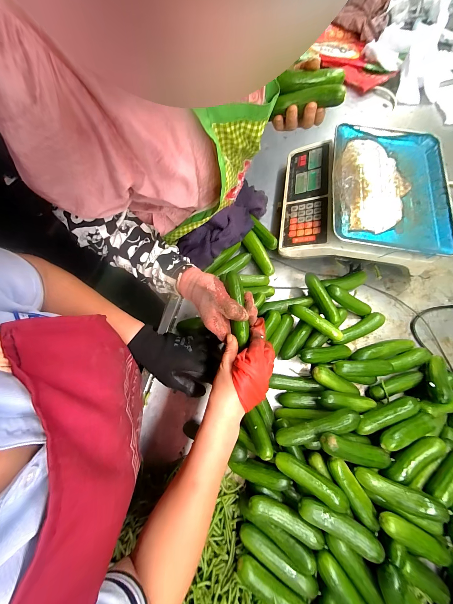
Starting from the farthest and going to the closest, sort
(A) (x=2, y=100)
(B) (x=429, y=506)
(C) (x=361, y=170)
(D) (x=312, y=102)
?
(C) (x=361, y=170), (D) (x=312, y=102), (B) (x=429, y=506), (A) (x=2, y=100)

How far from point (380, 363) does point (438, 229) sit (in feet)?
0.96

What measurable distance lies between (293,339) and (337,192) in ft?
1.06

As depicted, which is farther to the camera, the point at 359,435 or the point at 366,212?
the point at 366,212

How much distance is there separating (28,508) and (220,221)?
1.441ft

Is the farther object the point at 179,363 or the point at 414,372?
the point at 414,372

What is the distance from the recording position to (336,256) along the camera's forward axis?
19.02 inches

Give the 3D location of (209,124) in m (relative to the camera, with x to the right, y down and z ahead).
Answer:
(-0.021, -0.219, 0.279)

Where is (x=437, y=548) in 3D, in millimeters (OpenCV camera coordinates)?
(284, 332, 304)

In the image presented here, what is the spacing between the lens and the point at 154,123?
0.24 m

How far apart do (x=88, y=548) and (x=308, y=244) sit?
52.1cm

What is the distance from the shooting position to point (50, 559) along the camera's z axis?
0.15 metres

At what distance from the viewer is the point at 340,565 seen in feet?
1.04

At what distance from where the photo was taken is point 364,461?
0.33 m

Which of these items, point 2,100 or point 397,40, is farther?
point 397,40

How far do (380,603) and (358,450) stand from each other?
193 millimetres

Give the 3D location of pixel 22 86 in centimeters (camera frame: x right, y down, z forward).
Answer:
(-15.8, -16.7, 17.5)

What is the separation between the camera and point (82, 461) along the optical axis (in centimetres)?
18.4

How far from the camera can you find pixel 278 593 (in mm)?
308

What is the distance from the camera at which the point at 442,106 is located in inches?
28.23

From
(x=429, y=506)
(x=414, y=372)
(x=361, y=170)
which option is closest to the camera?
(x=429, y=506)

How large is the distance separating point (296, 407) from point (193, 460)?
0.22 meters

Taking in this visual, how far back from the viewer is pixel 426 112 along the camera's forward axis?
0.70 metres
